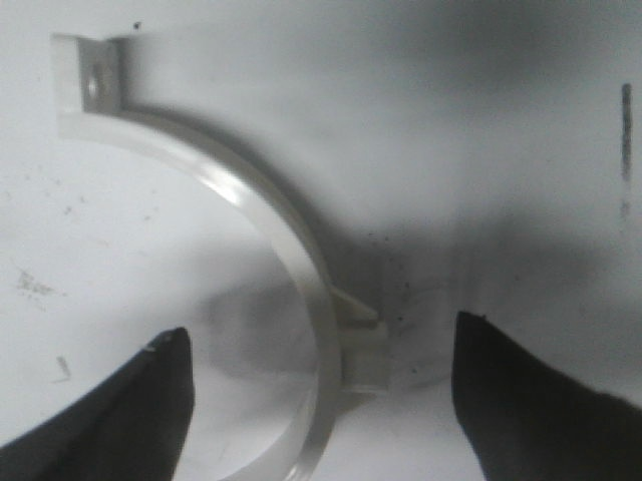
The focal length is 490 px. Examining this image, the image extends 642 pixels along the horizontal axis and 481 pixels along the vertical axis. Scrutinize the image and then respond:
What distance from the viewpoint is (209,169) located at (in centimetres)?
11.1

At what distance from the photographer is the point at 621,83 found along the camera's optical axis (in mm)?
126

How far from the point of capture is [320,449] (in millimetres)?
131

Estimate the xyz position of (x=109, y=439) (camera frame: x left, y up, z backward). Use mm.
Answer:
(32, -32, -76)

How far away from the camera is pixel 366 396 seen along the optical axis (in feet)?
0.483

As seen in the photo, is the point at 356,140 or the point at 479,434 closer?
the point at 479,434

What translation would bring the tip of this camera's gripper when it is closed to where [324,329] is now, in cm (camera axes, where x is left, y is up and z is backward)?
(0.1, 0.7, -0.6)

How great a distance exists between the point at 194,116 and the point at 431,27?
0.064 metres

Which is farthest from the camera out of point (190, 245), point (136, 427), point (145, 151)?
point (190, 245)

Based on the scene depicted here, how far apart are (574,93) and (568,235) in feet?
0.123

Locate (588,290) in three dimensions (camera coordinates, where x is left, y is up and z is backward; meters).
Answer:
(-0.076, -0.017, -0.139)

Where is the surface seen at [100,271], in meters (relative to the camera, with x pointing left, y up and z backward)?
(0.060, -0.012, -0.137)

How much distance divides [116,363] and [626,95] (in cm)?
15.6

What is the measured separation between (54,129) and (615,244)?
152 mm

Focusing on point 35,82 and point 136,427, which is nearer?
point 136,427

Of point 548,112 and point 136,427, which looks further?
point 548,112

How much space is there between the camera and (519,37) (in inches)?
4.87

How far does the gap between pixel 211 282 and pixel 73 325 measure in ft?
0.135

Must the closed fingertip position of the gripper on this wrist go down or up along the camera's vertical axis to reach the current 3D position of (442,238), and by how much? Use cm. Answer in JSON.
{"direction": "up", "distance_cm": 2.9}

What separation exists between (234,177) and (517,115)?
0.243 feet

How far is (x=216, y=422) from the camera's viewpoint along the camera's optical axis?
5.83 inches

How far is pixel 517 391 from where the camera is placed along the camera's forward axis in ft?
0.287

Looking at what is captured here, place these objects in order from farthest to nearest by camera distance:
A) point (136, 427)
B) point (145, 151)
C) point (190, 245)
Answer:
point (190, 245) > point (145, 151) > point (136, 427)

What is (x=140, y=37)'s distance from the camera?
0.402ft

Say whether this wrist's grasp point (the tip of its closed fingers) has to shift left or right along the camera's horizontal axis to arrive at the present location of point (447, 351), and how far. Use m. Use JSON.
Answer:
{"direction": "right", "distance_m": 0.035}

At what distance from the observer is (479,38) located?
0.406 feet

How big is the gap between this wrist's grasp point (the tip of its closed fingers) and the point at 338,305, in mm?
19
